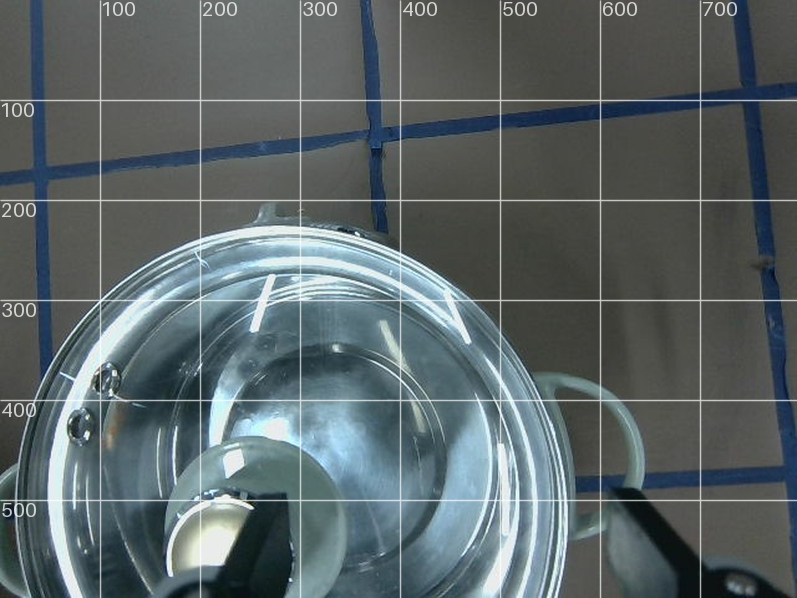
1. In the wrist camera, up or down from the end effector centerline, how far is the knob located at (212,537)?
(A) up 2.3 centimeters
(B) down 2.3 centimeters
B
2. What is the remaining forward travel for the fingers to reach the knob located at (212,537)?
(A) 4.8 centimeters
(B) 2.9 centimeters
B
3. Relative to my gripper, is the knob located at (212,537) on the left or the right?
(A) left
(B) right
A
